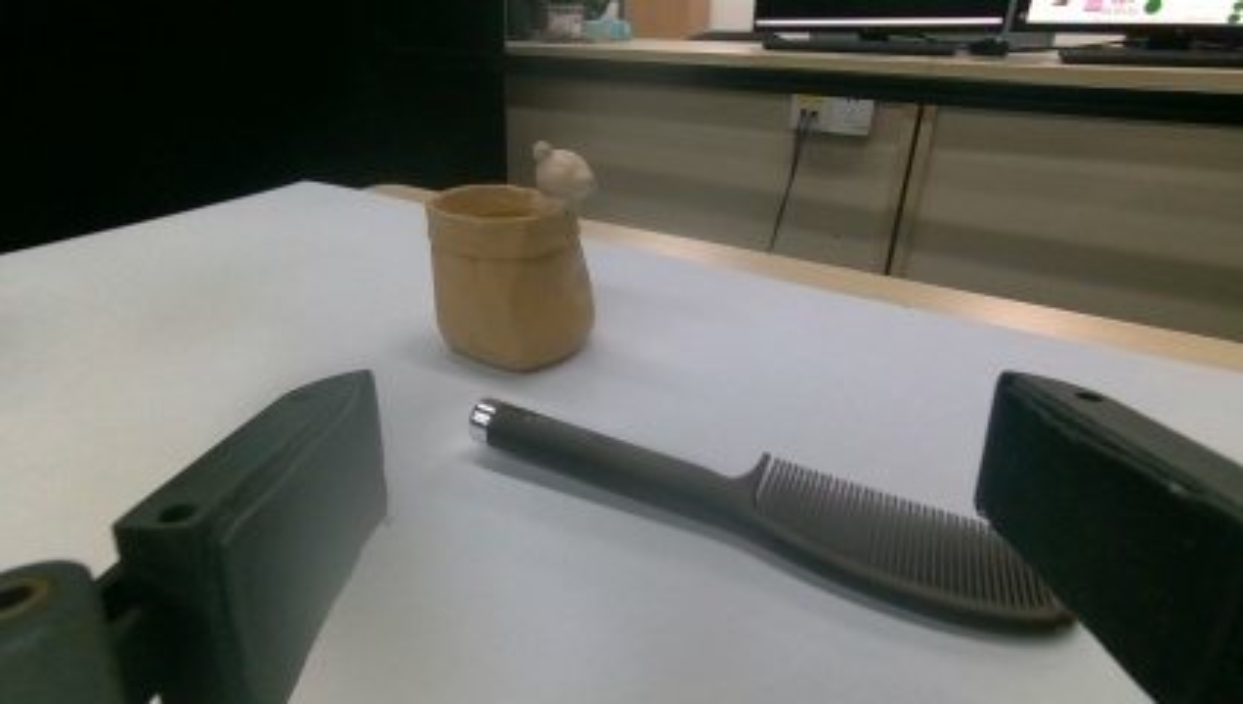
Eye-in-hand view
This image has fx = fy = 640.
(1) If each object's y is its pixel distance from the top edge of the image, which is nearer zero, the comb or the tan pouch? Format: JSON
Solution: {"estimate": "the tan pouch"}
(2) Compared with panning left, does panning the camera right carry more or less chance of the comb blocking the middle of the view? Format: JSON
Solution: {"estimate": "more"}
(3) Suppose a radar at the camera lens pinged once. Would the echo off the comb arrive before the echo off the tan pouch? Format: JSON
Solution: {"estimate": "yes"}
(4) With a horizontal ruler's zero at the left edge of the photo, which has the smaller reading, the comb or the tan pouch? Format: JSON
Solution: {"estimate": "the tan pouch"}
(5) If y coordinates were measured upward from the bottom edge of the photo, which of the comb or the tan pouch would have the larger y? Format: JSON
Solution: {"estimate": "the tan pouch"}
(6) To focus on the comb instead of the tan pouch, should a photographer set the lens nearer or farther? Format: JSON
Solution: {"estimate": "nearer"}
